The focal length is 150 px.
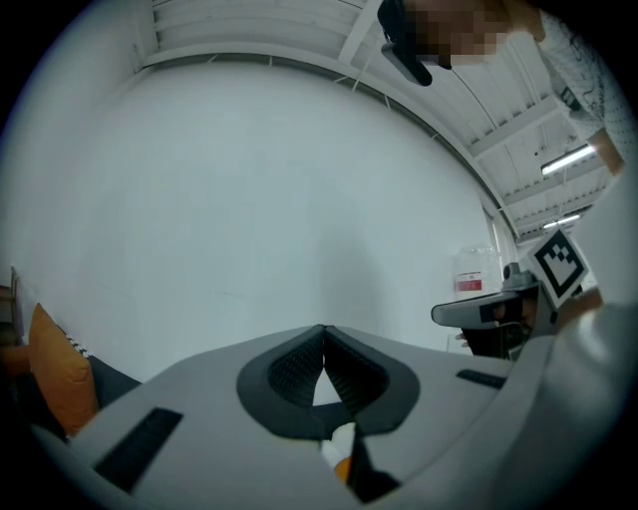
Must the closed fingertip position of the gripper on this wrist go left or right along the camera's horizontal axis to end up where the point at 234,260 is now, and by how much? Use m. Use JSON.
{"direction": "left", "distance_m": 0.273}

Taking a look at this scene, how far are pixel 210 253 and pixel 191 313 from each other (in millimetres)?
191

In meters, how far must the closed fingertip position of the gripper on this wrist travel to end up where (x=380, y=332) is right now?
0.539

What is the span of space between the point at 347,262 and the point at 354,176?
409mm

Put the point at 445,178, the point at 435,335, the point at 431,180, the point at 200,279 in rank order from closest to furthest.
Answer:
the point at 200,279 < the point at 435,335 < the point at 431,180 < the point at 445,178

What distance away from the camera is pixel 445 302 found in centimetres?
68.9

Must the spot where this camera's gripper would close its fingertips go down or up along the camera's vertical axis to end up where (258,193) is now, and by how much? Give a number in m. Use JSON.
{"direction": "up", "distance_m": 0.269}

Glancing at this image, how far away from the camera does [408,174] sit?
80.8 centimetres

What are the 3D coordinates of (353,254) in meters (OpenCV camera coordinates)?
(0.120, -0.002, 0.561)

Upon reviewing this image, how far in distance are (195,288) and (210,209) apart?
10.06 inches

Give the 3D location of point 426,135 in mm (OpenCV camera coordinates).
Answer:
(1105, -1262, 1147)

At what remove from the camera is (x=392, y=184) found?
0.727 m

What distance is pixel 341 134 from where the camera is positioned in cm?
68.8

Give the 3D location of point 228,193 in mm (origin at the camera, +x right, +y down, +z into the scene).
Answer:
(-319, -211, 449)

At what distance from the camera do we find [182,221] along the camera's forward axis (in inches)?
14.99

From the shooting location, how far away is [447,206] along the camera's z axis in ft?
2.991

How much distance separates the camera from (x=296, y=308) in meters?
0.457

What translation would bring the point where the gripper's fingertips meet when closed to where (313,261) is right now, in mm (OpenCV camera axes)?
(-35, -31, 395)

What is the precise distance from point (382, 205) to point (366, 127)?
0.605 m

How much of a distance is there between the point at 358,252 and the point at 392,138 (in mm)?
942

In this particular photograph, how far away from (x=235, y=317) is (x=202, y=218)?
1.084ft

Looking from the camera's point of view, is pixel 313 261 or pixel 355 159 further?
pixel 355 159

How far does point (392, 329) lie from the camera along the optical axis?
55.2 centimetres

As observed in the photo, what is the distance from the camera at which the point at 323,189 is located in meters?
0.576

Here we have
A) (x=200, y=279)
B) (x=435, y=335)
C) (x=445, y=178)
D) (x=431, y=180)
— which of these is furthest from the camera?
(x=445, y=178)

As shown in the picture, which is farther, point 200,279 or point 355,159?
point 355,159

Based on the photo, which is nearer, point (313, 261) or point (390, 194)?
point (313, 261)
